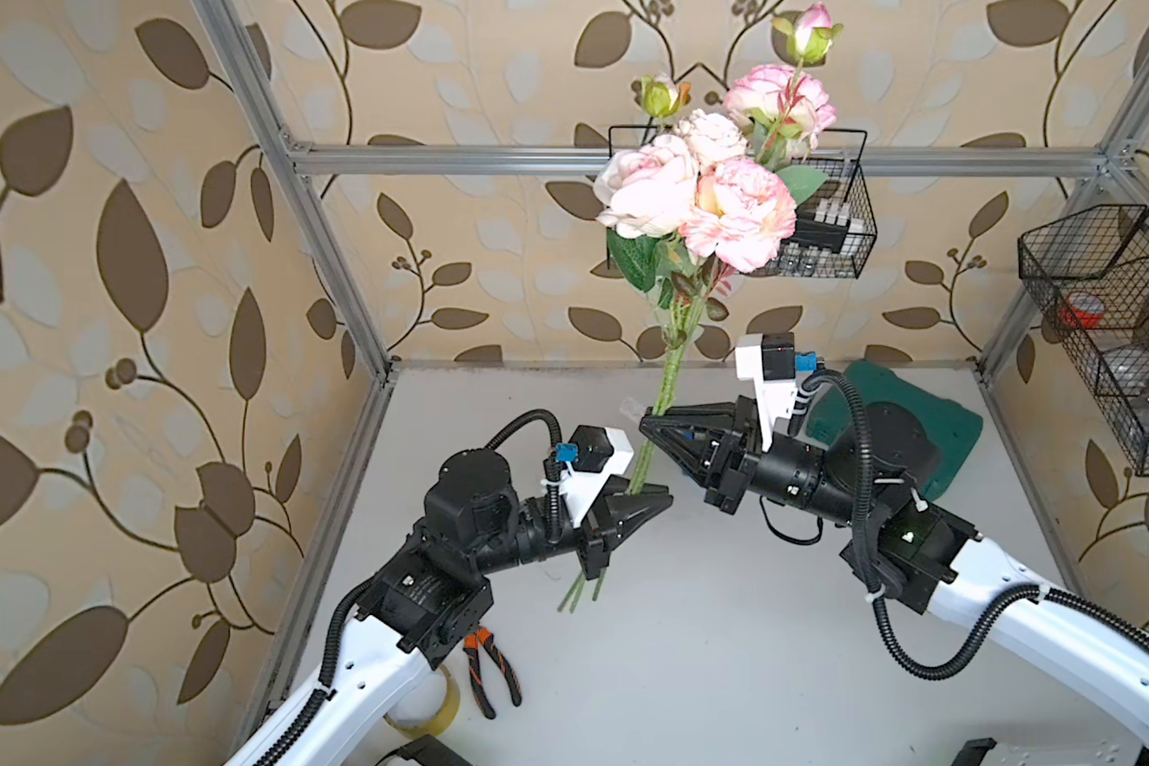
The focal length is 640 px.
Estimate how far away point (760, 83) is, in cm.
42.9
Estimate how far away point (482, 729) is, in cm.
82.1
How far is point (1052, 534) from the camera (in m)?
1.045
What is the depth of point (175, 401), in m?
0.754
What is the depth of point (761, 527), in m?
0.595
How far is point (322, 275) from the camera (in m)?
1.073
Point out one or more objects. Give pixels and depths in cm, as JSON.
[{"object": "clear plastic bag in basket", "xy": [1131, 370], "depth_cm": 81.1}, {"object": "red small object in basket", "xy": [1068, 314], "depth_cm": 83.5}, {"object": "yellow tape roll", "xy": [442, 720], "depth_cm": 80.5}]
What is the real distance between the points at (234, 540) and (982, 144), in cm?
118.0
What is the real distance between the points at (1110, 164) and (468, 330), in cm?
105.8
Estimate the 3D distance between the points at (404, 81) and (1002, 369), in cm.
113.8
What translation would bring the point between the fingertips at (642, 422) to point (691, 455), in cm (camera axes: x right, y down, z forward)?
4.4, 3.0, 1.2
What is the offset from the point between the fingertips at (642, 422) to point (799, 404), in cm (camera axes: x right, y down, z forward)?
13.0, -1.4, -3.8
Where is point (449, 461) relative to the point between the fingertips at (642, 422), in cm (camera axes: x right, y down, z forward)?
-15.5, 3.2, -4.8
